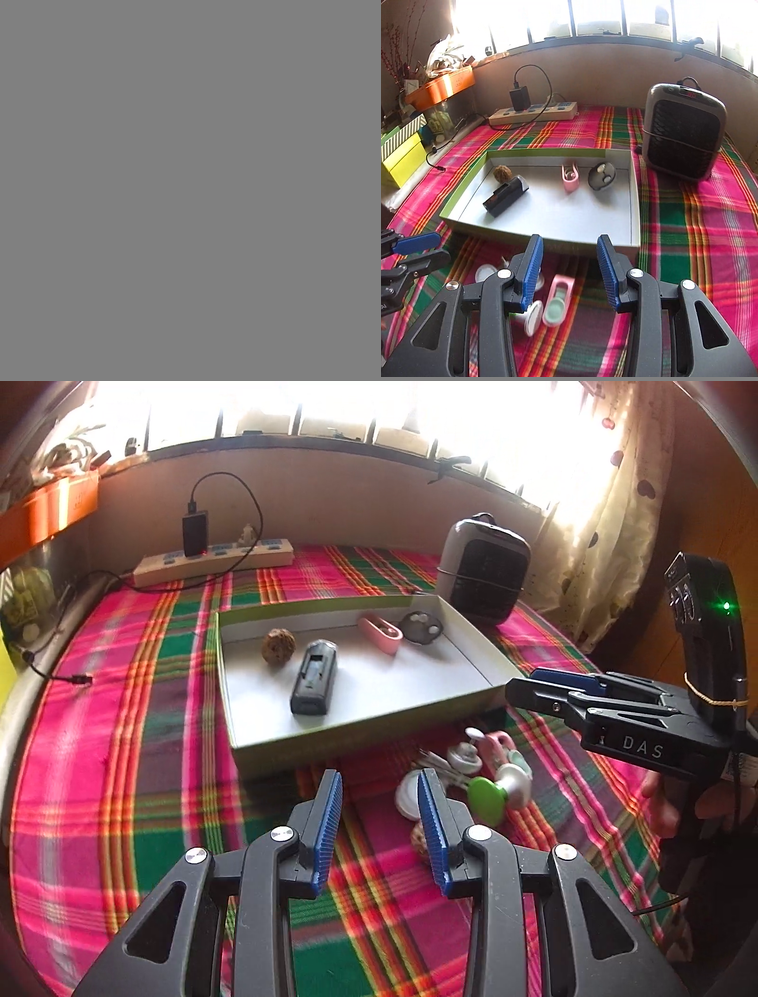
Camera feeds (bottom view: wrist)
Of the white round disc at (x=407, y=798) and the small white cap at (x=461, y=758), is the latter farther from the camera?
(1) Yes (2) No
(1) Yes
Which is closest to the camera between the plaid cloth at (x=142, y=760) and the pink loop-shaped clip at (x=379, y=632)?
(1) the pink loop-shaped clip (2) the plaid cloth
(2) the plaid cloth
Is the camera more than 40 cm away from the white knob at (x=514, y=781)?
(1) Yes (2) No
(2) No
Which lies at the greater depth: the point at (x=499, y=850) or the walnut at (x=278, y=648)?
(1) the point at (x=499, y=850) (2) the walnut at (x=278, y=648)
(2) the walnut at (x=278, y=648)
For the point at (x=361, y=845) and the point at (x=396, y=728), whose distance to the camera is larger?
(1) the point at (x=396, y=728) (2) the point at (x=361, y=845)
(1) the point at (x=396, y=728)
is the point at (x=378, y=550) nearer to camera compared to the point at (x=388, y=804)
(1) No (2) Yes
(1) No
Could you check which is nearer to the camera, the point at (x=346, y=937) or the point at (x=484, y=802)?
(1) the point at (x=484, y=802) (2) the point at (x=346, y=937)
(2) the point at (x=346, y=937)
